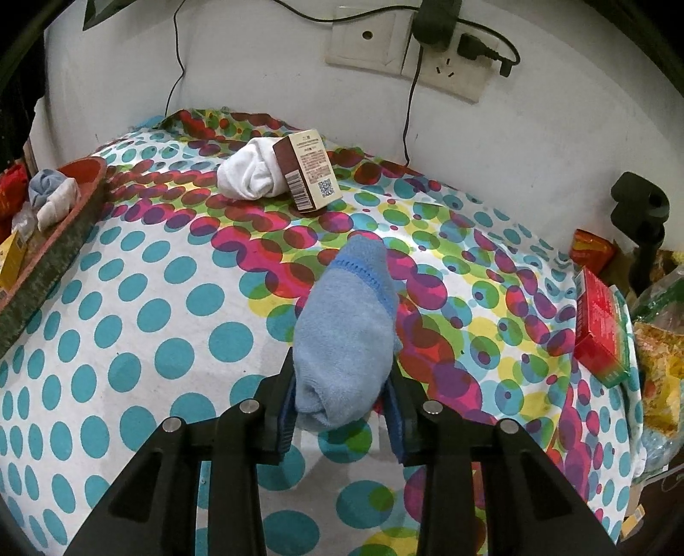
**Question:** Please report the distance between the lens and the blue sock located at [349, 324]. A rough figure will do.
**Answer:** The camera is 8 cm from the blue sock located at [349, 324].

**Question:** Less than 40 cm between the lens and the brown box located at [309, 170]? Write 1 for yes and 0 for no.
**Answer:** 1

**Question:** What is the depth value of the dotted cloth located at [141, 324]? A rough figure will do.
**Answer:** The camera is 12 cm from the dotted cloth located at [141, 324].

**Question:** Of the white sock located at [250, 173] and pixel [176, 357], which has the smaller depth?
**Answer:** Pixel [176, 357], by the look of it.

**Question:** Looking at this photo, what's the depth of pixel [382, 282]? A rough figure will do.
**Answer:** Pixel [382, 282] sits about 9 cm away.

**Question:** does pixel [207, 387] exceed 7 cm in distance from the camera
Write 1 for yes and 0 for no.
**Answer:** 1

